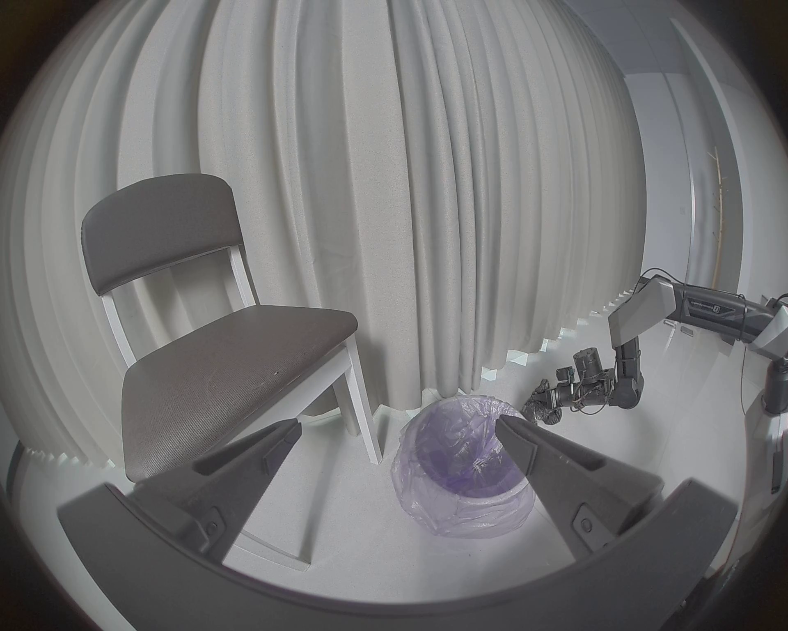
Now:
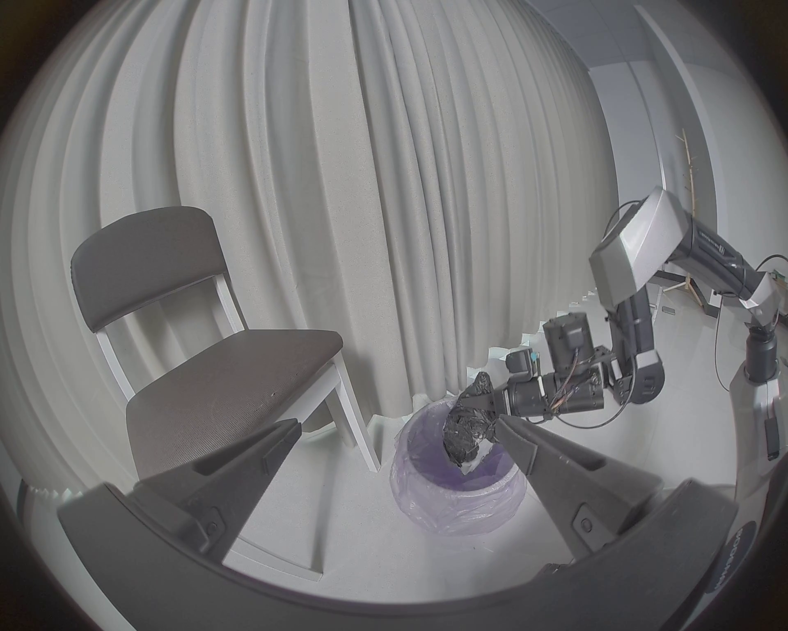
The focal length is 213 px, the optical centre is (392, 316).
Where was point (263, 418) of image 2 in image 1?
[263, 398]
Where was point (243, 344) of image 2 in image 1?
[252, 319]
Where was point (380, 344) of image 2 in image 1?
[395, 332]
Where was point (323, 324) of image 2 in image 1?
[338, 304]
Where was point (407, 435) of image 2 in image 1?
[415, 431]
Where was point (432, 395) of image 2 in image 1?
[443, 391]
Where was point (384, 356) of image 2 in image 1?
[398, 345]
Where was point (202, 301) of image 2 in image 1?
[215, 272]
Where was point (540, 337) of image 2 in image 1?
[560, 343]
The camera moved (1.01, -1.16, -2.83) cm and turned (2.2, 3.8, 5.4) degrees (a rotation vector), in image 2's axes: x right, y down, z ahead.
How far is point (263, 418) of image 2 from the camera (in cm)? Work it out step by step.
Same point in image 1: (263, 398)
Lens distortion: too large to triangulate
Depth by eye ~ 21.9 cm
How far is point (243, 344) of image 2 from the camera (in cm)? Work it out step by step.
Same point in image 1: (252, 319)
Lens distortion: too large to triangulate
Depth by eye ~ 40.5 cm
